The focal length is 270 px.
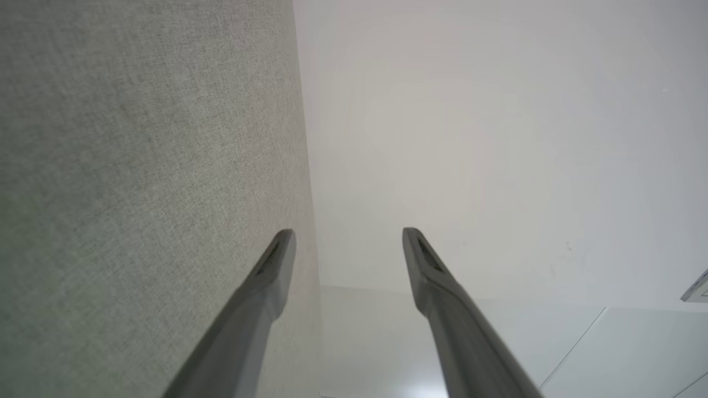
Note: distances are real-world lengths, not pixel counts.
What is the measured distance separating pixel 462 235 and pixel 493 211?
0.300 feet

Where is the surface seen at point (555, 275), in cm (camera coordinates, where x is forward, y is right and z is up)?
(64.0, 48.7, -20.2)

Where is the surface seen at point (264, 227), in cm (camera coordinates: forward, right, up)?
(24.3, -7.9, -3.2)

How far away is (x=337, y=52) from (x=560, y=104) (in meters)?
0.392

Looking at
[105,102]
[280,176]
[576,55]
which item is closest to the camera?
[105,102]

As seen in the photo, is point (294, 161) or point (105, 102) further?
point (294, 161)

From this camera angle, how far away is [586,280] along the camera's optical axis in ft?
2.078

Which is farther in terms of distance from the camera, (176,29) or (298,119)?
(298,119)

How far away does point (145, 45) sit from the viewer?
0.393 ft

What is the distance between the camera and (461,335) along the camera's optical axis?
0.215 feet

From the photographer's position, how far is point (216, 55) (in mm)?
169

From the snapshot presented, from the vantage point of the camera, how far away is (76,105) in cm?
9.6

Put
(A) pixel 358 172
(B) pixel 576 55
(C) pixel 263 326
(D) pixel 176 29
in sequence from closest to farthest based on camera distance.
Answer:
(C) pixel 263 326, (D) pixel 176 29, (B) pixel 576 55, (A) pixel 358 172

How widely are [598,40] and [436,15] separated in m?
0.250

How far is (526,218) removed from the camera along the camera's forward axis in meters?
0.573

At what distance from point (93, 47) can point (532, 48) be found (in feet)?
1.729

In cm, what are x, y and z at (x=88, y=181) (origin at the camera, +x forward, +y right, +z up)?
(10.3, -10.3, 0.4)

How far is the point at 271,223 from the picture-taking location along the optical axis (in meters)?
0.260

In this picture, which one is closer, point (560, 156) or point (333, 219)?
point (560, 156)

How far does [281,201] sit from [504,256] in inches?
22.84

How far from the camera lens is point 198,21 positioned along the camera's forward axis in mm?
152

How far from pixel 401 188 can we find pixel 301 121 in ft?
0.998

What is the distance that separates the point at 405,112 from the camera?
0.508m
